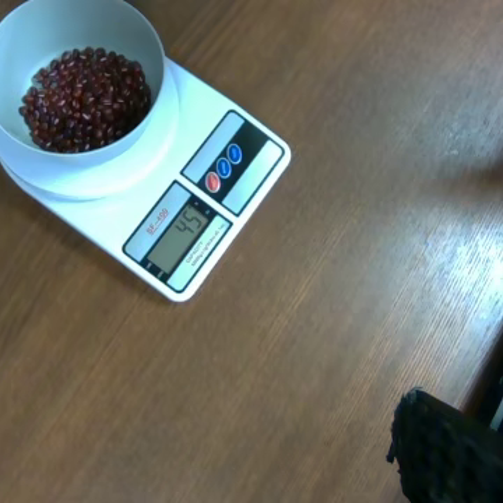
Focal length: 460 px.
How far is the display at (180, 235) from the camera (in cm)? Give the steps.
Real span ≈ 5.3 cm
Edge pixels: (157, 266), (199, 211)
Apparent span = sqrt((199 - 157)^2 + (266 - 211)^2) = 69 px
Distance from the camera = focal length * real span / apparent span = 460 * 5.3 / 69 = 35.3 cm
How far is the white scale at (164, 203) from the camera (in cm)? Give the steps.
Real span ≈ 15.3 cm
Edge pixels: (74, 228), (189, 73)
Apparent span = sqrt((189 - 74)^2 + (228 - 73)^2) = 193 px
Distance from the camera = focal length * real span / apparent span = 460 * 15.3 / 193 = 36.5 cm
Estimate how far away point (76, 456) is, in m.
0.325
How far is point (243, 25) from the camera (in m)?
0.399
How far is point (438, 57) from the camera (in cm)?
39.7
